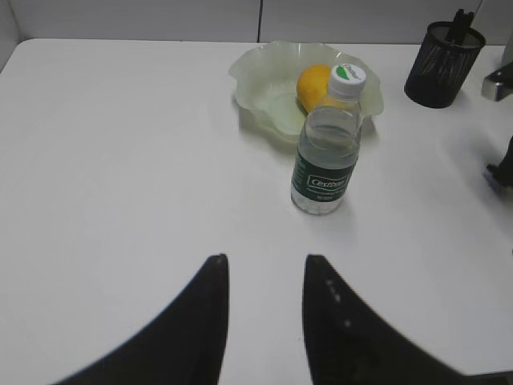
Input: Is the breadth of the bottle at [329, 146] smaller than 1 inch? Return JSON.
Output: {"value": false}
